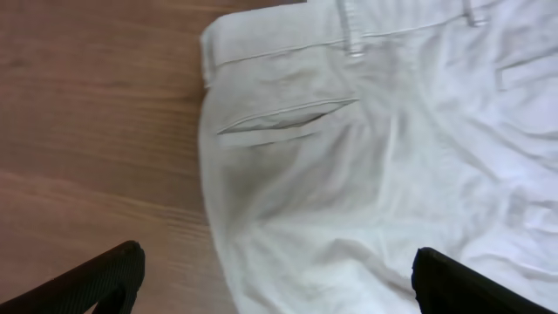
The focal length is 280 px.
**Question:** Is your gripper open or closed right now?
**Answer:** My gripper is open, with its two black fingers wide apart.

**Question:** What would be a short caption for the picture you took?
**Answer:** Pale garment on a wooden surface

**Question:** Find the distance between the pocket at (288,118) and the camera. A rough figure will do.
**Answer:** about 0.28 m

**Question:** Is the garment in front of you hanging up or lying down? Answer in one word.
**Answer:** Lying

